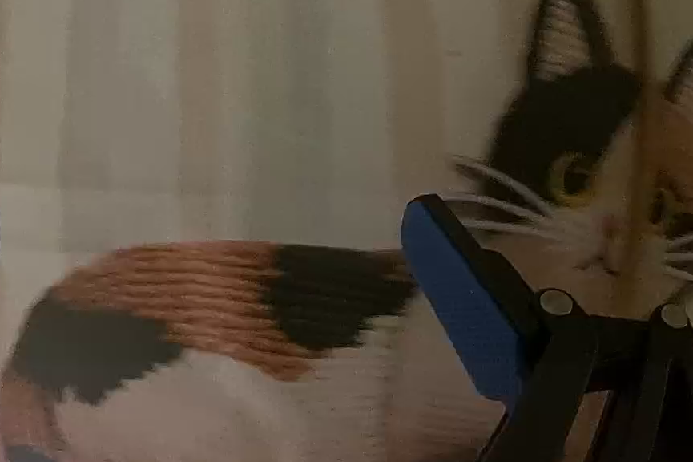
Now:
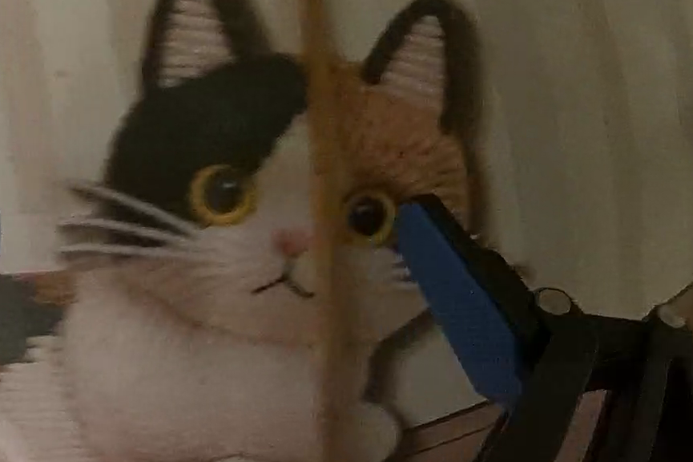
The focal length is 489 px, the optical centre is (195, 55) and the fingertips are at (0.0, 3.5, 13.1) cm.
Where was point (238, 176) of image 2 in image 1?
[588, 164]
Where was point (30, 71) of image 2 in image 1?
[426, 47]
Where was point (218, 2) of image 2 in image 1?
[581, 14]
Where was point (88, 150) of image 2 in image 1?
[473, 129]
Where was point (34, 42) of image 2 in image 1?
[430, 18]
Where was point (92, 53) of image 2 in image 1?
[482, 39]
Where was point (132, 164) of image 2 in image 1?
[511, 146]
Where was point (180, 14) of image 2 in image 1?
[553, 18]
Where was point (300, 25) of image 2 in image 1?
[632, 45]
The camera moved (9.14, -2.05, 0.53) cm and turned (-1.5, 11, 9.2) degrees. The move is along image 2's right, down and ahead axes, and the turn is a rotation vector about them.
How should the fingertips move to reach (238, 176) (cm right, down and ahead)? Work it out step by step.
Match in image 1: (588, 164)
Lens distortion: too large to triangulate
Depth by eye ≈ 13.3 cm
Right of the camera = (x - centre x) · depth / focal length = (238 - 195) · 13.3 / 489 = 1.2 cm
Down from the camera = (y - centre y) · depth / focal length = (176 - 55) · 13.3 / 489 = 3.3 cm
Offset = (right, down, depth) - fingertips = (1.2, 3.3, 13.3) - (0.0, 3.5, 13.1) = (1.2, -0.2, 0.2) cm
Between the fingers? yes
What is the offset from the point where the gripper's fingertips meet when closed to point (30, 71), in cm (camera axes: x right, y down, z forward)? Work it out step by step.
Match in image 1: (426, 47)
Lens distortion: too large to triangulate
Depth by eye ≈ 14.4 cm
Right of the camera = (x - centre x) · depth / focal length = (30 - 195) · 14.4 / 489 = -4.9 cm
Down from the camera = (y - centre y) · depth / focal length = (71 - 55) · 14.4 / 489 = 0.5 cm
Offset = (right, down, depth) - fingertips = (-4.9, 0.5, 14.4) - (0.0, 3.5, 13.1) = (-4.9, -3.0, 1.3) cm
Between the fingers? no
